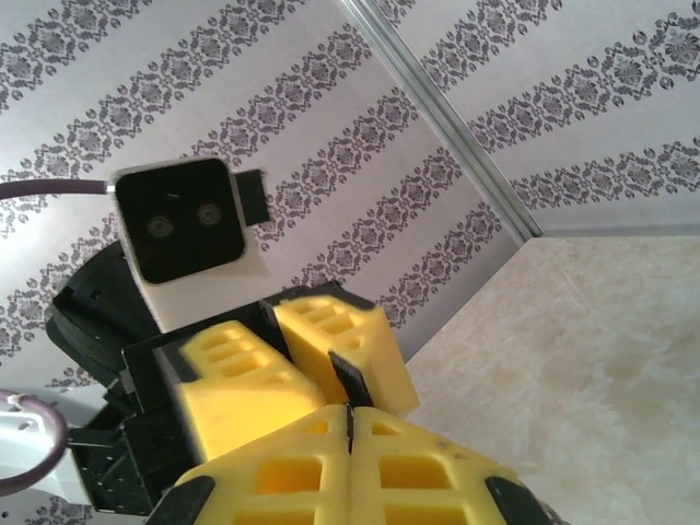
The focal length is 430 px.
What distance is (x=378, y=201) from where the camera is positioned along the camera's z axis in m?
0.776

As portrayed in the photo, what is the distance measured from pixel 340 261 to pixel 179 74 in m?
0.400

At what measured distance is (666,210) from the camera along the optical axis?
559mm

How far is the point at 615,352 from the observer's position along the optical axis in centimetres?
44.9

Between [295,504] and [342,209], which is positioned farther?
[342,209]

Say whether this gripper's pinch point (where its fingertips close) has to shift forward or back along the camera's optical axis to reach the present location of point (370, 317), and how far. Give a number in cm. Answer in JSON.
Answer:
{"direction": "forward", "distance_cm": 3.7}

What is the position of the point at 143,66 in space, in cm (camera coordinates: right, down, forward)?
(-32.3, -31.4, 66.6)

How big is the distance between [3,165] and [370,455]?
30.74 inches

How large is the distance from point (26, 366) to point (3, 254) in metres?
0.175

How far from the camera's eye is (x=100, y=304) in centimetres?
21.3

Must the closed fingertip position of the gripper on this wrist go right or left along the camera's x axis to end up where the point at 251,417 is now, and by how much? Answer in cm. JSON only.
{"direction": "left", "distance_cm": 2.3}

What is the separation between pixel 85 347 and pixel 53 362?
1.817 feet

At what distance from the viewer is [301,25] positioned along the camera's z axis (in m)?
0.721

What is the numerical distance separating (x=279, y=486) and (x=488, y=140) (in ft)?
2.541

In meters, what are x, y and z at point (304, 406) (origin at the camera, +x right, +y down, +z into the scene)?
(-0.010, 0.031, 0.095)

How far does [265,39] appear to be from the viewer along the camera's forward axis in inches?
27.92

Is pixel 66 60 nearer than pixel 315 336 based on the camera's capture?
No

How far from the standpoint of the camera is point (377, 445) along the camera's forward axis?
73 mm

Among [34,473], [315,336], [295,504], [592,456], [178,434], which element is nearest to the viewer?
[295,504]

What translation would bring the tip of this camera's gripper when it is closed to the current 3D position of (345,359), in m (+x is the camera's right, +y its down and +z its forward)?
(-0.002, -0.012, 0.015)

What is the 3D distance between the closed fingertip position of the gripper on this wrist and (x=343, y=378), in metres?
0.021

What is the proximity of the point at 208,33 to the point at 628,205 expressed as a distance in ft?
2.268

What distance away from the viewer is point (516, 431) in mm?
457

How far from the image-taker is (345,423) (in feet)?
0.266

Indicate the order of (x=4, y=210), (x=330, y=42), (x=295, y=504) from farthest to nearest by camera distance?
(x=330, y=42) > (x=4, y=210) > (x=295, y=504)

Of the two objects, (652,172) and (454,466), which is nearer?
(454,466)

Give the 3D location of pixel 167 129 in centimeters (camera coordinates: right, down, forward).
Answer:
(-29.1, -21.9, 68.1)
